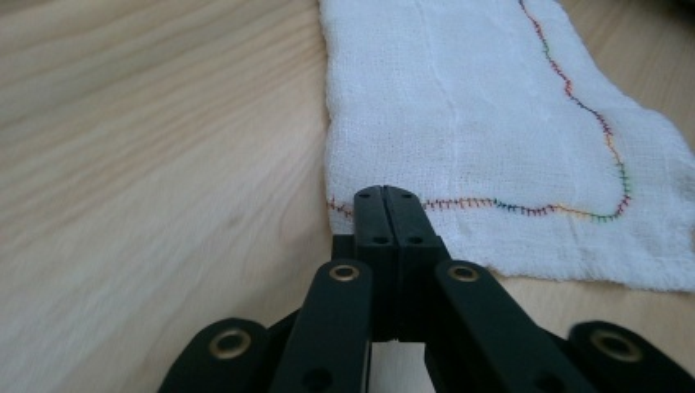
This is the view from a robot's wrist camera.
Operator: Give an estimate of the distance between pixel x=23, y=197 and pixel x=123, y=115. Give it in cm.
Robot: about 4.4 cm
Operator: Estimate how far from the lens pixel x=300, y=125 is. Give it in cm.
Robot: about 15.4 cm
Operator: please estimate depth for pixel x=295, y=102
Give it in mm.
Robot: about 161 mm
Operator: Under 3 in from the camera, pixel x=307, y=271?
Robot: nope
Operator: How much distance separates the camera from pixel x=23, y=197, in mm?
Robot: about 118 mm
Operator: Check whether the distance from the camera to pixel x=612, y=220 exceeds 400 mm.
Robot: nope
